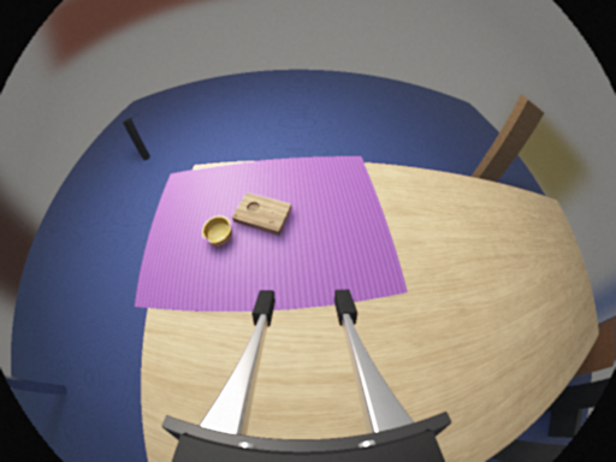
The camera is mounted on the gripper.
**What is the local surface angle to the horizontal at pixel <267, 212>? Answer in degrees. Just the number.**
0

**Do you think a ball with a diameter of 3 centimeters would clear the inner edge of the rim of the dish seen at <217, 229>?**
Yes.

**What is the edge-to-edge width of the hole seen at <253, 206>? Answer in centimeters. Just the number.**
3

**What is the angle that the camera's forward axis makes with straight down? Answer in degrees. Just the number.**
31

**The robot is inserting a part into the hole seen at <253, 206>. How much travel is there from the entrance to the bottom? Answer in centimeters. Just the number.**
1

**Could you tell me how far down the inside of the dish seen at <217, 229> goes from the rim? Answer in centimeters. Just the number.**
2

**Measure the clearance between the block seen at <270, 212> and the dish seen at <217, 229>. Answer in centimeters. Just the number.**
1

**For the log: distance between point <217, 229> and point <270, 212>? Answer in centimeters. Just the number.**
13

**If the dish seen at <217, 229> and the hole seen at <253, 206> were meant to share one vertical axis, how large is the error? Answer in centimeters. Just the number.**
10

